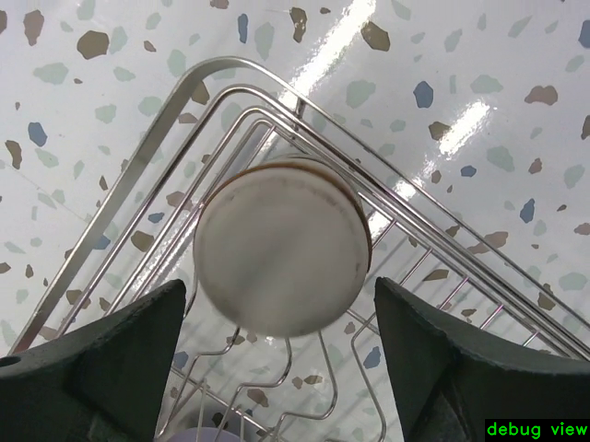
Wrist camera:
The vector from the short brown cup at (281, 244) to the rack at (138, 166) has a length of 5.9 centimeters.
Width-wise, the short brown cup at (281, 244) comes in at 6.6 centimeters.
